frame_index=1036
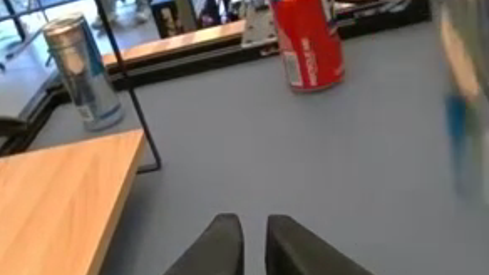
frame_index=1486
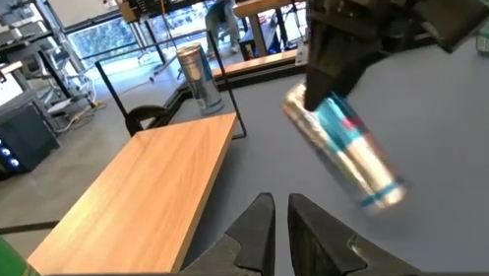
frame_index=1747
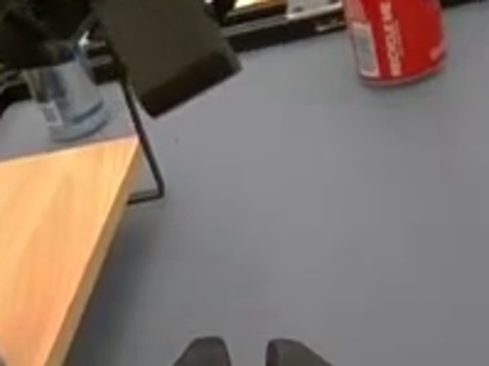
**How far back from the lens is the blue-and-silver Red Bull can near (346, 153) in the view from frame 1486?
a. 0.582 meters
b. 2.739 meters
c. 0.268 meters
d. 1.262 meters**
c. 0.268 meters

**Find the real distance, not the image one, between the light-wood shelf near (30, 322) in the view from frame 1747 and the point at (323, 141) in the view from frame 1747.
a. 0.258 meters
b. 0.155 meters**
a. 0.258 meters

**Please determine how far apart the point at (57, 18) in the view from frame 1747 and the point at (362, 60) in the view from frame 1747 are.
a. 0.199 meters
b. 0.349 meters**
b. 0.349 meters

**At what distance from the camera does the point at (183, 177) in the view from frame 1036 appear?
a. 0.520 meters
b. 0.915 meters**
a. 0.520 meters

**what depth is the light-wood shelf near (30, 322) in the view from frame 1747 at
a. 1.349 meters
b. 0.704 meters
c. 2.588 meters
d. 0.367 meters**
d. 0.367 meters

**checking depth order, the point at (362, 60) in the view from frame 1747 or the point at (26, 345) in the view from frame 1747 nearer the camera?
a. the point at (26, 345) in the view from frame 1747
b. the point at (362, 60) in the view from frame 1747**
a. the point at (26, 345) in the view from frame 1747

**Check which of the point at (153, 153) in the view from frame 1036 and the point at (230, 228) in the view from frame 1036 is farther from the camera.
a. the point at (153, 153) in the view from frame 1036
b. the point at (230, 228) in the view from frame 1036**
a. the point at (153, 153) in the view from frame 1036

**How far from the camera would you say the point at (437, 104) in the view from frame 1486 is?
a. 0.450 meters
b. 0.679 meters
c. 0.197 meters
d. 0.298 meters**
a. 0.450 meters

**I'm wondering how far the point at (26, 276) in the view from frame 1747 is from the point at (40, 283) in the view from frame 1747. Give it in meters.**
0.015 meters.

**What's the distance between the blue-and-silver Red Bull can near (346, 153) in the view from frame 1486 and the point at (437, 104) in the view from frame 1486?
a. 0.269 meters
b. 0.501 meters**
a. 0.269 meters

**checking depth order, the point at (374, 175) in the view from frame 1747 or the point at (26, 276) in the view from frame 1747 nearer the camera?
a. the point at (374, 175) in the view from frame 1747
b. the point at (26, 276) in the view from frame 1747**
b. the point at (26, 276) in the view from frame 1747

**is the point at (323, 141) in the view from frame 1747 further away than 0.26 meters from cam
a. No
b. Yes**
b. Yes

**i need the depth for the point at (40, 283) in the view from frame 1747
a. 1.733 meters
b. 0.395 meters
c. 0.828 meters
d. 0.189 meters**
b. 0.395 meters

